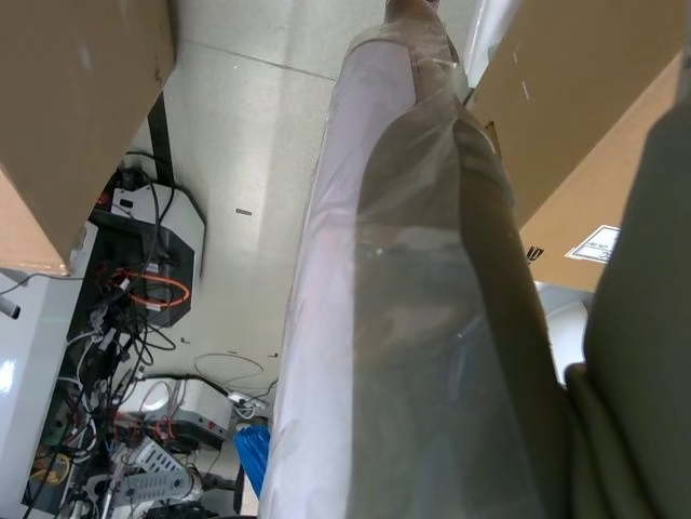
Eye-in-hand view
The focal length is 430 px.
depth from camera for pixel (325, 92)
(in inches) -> Approximately 33.1 inches.
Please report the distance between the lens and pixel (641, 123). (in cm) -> Estimated at 30.7 centimetres.
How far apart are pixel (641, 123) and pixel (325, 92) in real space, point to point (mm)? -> About 637 millimetres apart.
